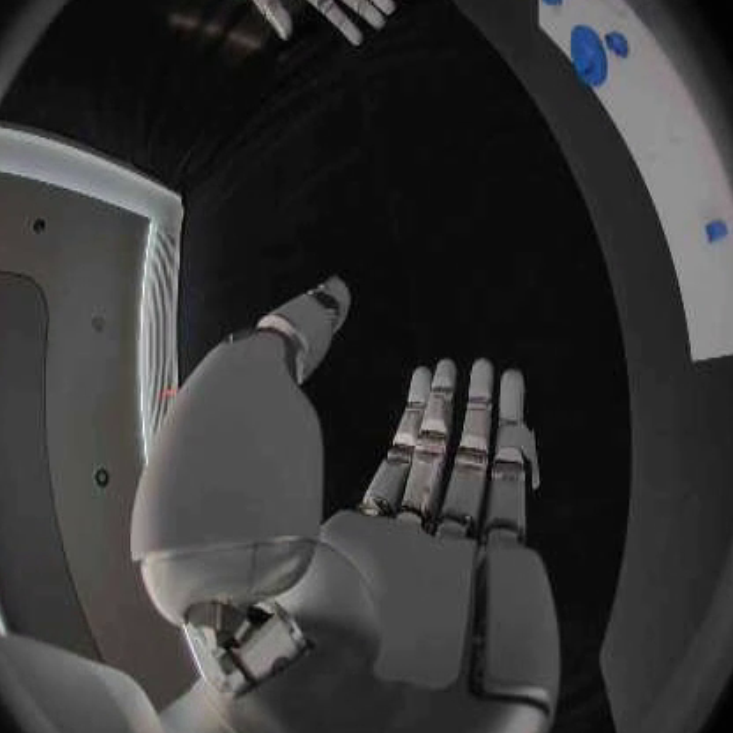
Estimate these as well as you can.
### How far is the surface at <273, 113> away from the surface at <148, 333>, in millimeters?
It comes to 1119 millimeters.

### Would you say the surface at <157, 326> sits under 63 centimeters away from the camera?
No

